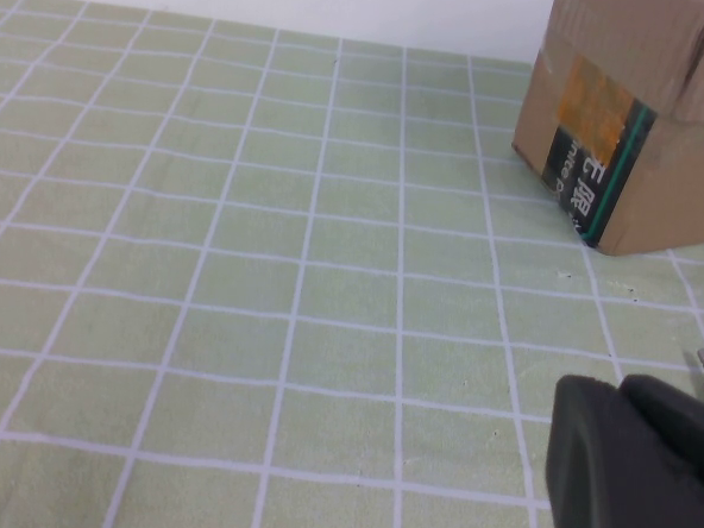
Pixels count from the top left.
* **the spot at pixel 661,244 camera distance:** 381 mm
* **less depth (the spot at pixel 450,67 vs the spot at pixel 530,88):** the spot at pixel 530,88
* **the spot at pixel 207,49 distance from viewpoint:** 510 mm
